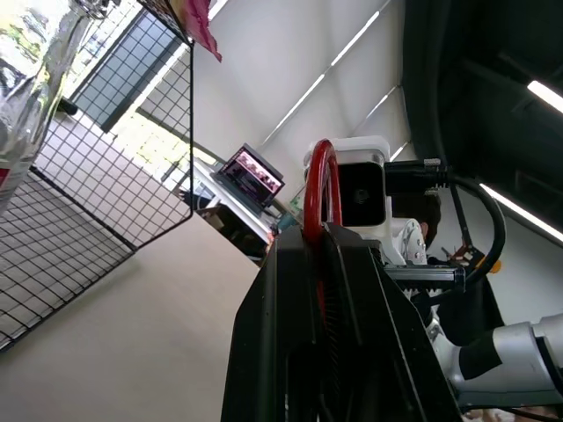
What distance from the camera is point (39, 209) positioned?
296 mm

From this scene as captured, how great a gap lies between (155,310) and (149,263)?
79 millimetres

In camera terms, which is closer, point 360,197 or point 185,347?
point 360,197

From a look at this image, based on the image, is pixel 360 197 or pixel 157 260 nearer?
pixel 360 197

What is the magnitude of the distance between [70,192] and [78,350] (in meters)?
0.217

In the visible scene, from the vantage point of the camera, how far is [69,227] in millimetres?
309

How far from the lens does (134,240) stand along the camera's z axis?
38.3 centimetres

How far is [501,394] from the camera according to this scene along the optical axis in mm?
345

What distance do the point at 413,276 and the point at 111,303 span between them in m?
0.220

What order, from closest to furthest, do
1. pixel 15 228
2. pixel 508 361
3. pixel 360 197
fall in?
pixel 360 197
pixel 15 228
pixel 508 361

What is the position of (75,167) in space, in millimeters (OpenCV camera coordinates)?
(-255, -54, 426)

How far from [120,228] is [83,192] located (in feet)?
0.193

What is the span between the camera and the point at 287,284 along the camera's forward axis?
0.067 m

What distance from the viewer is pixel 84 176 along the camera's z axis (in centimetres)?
42.3

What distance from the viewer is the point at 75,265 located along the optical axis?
0.885 feet

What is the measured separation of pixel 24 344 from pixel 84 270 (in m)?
0.096

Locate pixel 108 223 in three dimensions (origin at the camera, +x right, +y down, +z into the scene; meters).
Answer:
(-0.185, 0.014, 0.370)

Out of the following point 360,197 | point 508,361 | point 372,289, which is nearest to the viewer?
point 372,289

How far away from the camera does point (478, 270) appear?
0.190 m

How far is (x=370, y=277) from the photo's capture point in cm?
6.9

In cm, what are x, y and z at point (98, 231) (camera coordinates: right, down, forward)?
(-18.1, 2.0, 34.2)

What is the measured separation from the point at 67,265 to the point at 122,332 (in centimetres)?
6.9

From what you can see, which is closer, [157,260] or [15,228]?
[15,228]
